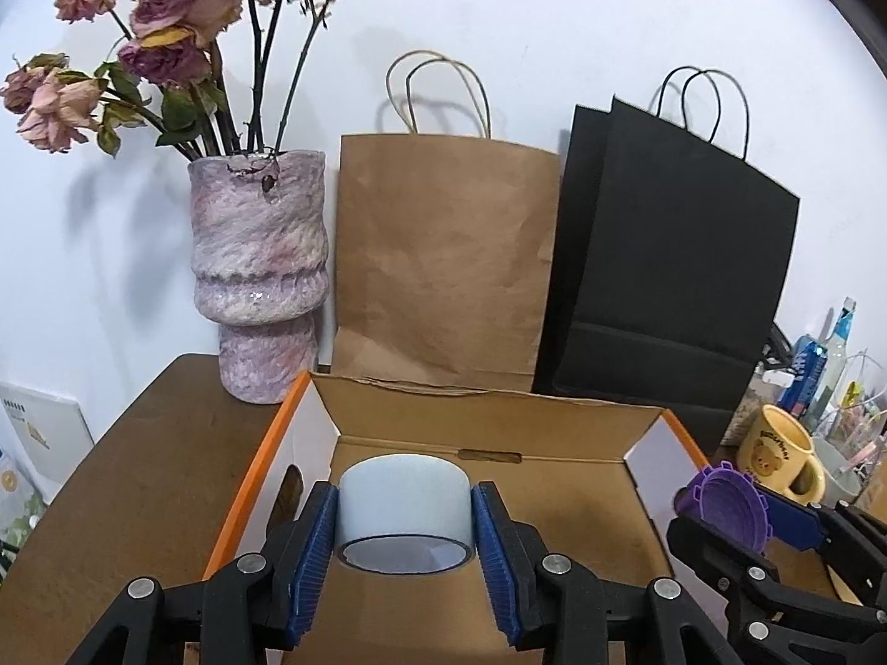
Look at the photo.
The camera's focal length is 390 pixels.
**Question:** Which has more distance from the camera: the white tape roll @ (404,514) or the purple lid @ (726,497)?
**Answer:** My answer is the purple lid.

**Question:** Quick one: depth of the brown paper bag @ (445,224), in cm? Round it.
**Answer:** Roughly 31 centimeters from the viewpoint.

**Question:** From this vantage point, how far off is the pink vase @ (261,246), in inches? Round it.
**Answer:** Around 11 inches.

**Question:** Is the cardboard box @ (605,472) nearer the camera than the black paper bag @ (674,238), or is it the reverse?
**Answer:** The black paper bag is nearer.

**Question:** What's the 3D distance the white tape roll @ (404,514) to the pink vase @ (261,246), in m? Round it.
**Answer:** I'd say 0.25 meters.

